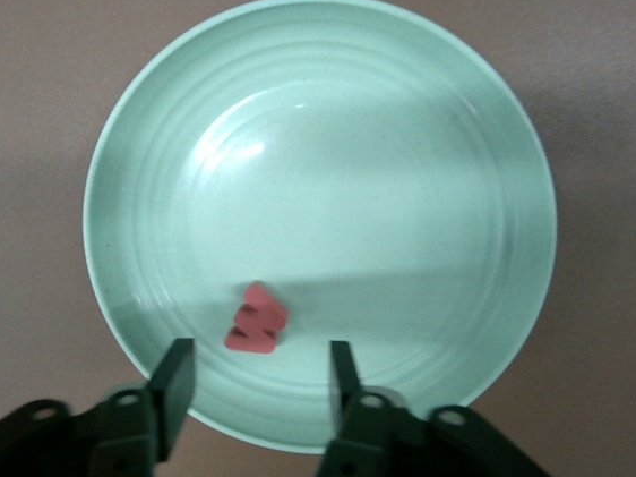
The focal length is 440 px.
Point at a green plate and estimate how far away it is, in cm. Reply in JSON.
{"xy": [398, 159], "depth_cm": 19.6}
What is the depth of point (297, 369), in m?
0.218
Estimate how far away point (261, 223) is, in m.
0.208
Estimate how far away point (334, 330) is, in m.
0.213
